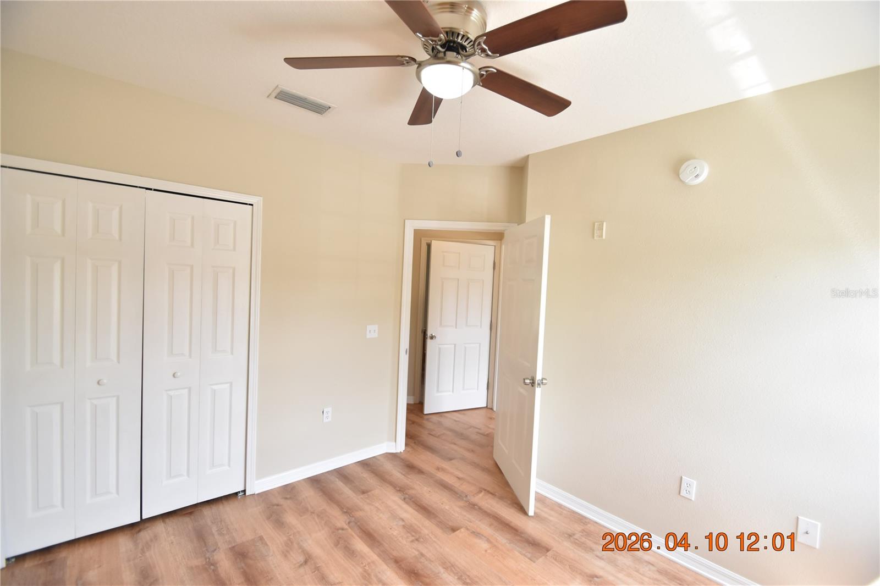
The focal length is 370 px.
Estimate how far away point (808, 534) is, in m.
1.774
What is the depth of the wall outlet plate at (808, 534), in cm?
177.9
